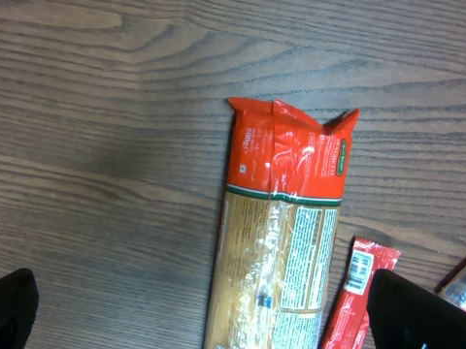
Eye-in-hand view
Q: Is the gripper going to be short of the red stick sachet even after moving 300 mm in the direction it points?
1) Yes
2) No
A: 2)
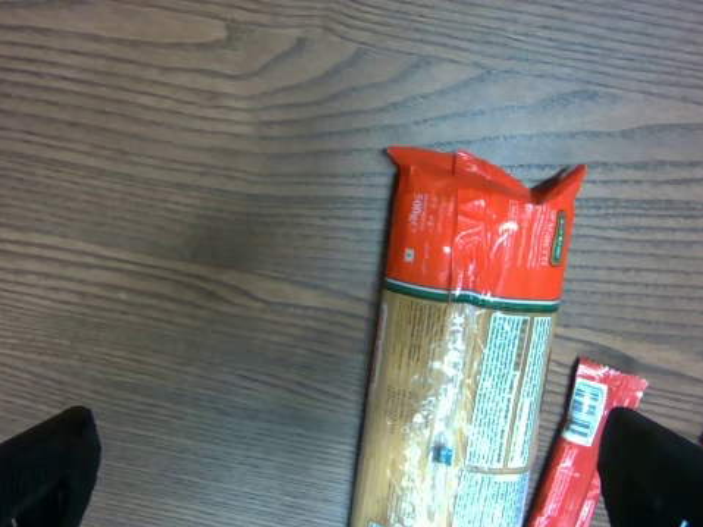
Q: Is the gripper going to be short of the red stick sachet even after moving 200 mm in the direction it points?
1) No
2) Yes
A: 1)
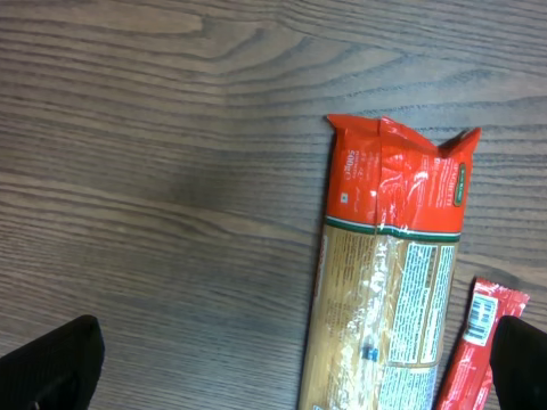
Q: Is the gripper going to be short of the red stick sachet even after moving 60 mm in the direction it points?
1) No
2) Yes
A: 2)
